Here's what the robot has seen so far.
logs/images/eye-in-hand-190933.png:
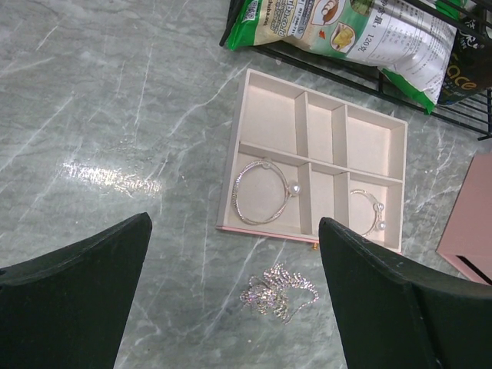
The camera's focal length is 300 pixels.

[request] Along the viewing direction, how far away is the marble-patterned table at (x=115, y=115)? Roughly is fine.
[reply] 0.29m
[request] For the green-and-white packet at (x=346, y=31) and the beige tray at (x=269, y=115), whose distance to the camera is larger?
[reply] the beige tray
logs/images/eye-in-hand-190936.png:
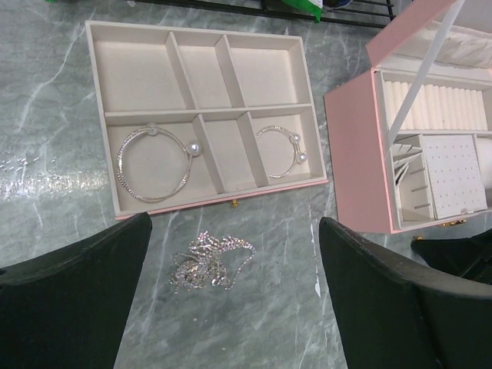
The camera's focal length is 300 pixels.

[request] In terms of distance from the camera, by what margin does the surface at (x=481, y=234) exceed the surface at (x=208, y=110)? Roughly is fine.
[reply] 0.06m
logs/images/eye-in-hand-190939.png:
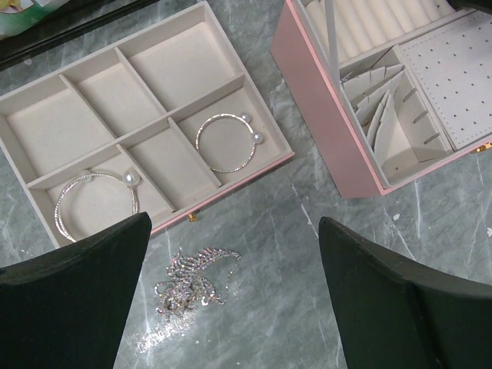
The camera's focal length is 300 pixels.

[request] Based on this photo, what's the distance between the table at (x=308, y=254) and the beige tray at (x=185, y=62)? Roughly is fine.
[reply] 0.23m
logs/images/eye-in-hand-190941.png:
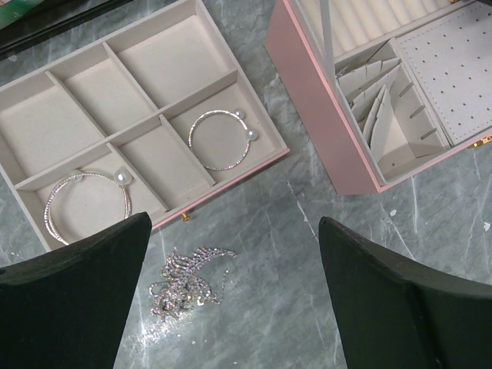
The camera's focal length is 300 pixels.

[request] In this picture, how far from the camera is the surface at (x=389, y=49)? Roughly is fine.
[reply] 0.23m
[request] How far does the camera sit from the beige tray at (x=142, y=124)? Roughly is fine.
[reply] 0.26m
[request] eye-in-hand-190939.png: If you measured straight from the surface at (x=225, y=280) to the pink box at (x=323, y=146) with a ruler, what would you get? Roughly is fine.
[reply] 0.16m
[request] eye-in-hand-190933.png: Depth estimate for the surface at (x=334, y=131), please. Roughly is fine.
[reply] 0.37m
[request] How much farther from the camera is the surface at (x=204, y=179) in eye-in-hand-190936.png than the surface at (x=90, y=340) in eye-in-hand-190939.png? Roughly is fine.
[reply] 0.21m
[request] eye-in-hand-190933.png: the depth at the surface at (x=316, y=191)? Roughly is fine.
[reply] 0.36m
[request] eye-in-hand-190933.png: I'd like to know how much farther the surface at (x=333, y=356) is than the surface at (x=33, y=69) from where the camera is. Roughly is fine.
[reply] 0.07m
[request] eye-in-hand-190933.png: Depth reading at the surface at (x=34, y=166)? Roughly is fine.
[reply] 0.26m
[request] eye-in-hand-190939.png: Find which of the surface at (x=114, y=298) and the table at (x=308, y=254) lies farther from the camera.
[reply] the table at (x=308, y=254)
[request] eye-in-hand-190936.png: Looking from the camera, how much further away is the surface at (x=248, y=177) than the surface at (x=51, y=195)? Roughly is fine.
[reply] 0.07m
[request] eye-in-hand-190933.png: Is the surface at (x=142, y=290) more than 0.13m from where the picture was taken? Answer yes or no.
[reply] yes
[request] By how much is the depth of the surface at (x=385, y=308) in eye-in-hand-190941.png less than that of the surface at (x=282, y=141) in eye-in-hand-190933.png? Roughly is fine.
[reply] 0.27m
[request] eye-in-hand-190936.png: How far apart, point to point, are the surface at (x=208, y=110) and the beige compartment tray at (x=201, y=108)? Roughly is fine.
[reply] 0.03m
